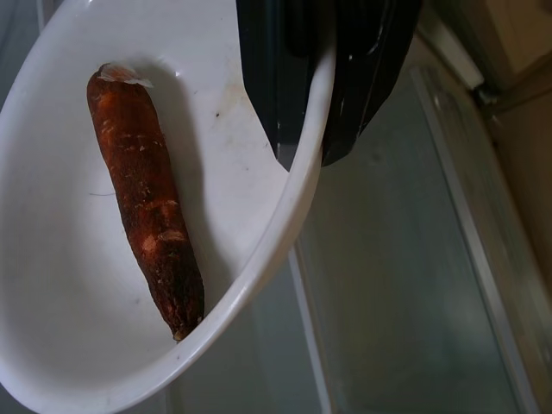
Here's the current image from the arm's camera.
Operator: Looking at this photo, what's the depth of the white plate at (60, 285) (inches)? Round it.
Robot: Roughly 6 inches.
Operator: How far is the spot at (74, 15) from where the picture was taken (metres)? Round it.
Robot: Approximately 0.16 metres.
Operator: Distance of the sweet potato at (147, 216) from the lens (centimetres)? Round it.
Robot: Maybe 12 centimetres.
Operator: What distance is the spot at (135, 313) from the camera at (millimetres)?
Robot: Close to 137 millimetres.
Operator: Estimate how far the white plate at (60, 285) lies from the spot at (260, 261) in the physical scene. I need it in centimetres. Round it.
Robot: Around 13 centimetres, point to point.
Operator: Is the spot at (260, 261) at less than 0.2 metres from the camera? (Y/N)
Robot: Y.
